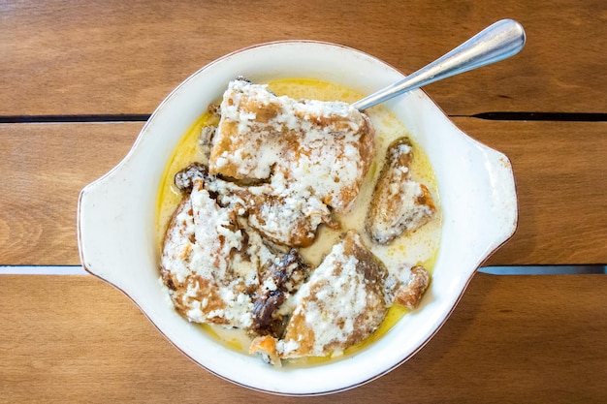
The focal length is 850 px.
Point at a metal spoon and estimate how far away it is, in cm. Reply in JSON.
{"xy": [457, 60], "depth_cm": 43.3}
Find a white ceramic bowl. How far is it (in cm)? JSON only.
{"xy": [427, 122], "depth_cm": 45.5}
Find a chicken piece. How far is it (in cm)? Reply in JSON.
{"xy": [293, 143], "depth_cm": 44.9}
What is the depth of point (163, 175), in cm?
46.0
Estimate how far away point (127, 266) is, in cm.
43.5
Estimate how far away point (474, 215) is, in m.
0.450
